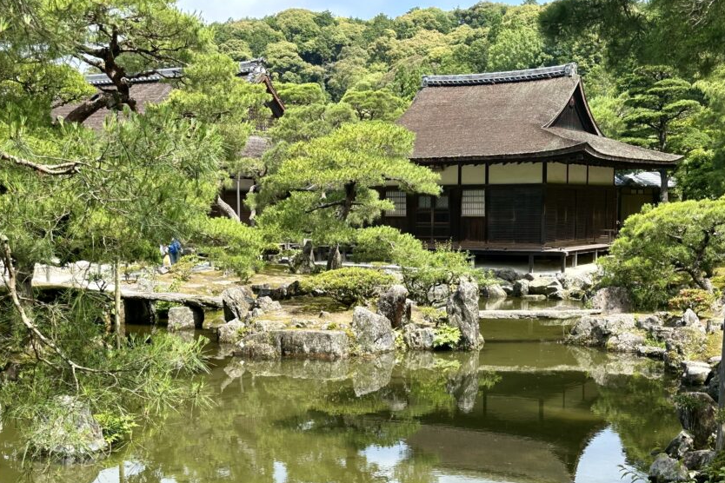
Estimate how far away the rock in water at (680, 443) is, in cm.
758.2
